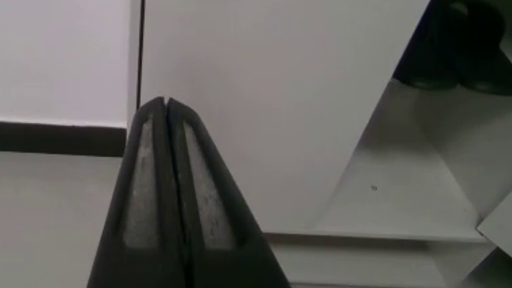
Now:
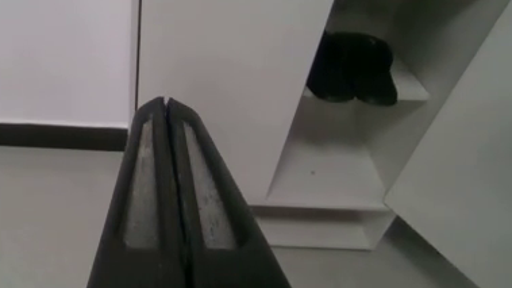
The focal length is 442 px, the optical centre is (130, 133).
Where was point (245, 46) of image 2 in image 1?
out of view
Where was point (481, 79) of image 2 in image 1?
out of view
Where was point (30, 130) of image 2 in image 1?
[1, 130]
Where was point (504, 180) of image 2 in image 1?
out of view
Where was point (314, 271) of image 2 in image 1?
out of view
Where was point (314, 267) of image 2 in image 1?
out of view
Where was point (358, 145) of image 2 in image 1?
[428, 151]
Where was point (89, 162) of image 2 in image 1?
[77, 172]
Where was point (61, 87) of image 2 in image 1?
[40, 74]
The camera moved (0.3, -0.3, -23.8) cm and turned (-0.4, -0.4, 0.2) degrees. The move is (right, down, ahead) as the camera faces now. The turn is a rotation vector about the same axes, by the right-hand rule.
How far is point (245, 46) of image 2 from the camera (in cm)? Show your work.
Same point in image 1: out of view, so can't triangulate
Depth by eye ≈ 62.0 cm
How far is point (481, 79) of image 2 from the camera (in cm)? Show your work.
Same point in image 1: out of view, so can't triangulate
Depth by eye ≈ 63.7 cm
